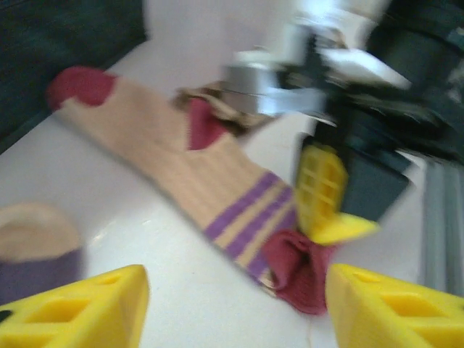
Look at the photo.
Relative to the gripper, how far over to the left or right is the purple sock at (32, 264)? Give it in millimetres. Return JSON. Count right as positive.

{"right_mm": -123}

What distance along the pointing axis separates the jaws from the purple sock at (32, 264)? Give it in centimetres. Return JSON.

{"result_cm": 6.0}

